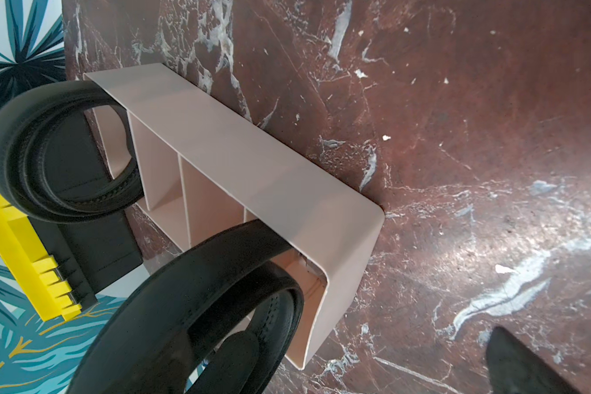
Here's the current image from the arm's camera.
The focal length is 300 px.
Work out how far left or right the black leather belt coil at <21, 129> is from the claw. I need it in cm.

23.1 centimeters to the left

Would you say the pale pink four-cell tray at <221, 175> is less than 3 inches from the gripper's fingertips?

No

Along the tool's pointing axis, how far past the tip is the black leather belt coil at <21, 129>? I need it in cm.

~14.2 centimeters

